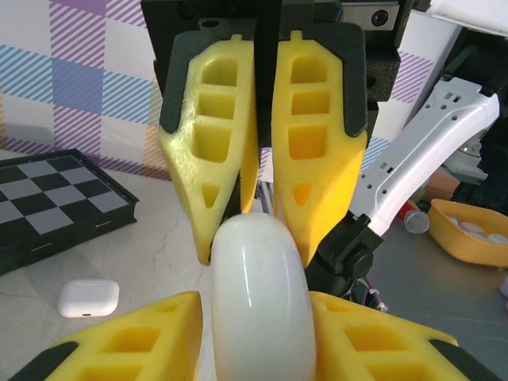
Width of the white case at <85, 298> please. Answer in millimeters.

About 40 mm, judging by the image.

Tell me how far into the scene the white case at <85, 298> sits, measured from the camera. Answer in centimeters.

Its depth is about 33.3 cm.

